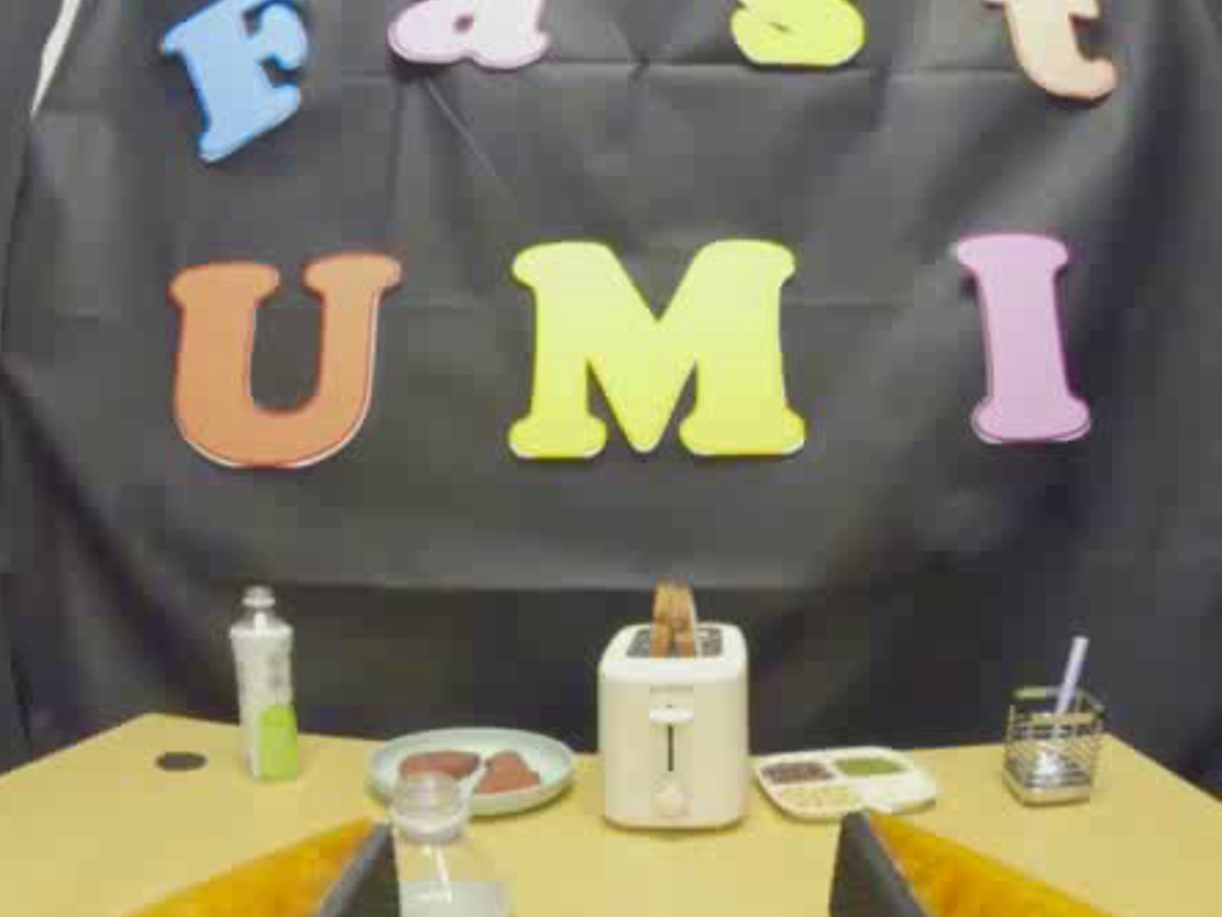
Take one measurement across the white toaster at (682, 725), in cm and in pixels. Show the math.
Real size: about 12.2 cm
Edge pixels: (598, 725), (747, 725)
Size in pixels = 747 - 598 = 149 px
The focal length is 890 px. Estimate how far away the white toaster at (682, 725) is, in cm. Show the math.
Distance = focal length * real size / size in pixels = 890 * 12.2 / 149 = 72.9 cm
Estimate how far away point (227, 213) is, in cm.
106.1
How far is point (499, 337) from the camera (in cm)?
105.7
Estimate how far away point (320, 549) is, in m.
1.024
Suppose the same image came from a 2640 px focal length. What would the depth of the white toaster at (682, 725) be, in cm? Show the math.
Distance = focal length * real size / size in pixels = 2640 * 12.2 / 149 = 216.2 cm
